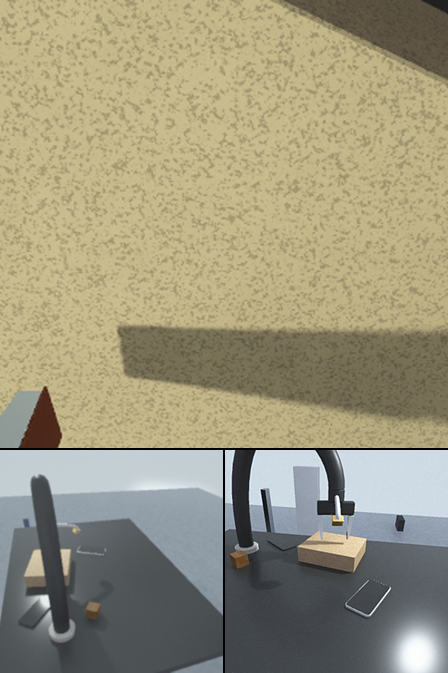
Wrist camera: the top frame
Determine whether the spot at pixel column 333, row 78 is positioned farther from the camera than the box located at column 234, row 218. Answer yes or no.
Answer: No
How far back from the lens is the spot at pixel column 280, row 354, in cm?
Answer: Somewhere near 16.8cm.
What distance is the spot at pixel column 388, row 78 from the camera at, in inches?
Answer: The spot at pixel column 388, row 78 sits about 4.8in away.
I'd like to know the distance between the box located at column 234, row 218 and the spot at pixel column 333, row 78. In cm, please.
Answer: About 3.8cm apart.
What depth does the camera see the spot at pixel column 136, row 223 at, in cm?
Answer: I'd estimate 14.8cm.
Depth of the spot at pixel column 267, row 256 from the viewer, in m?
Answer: It's about 0.150m away.
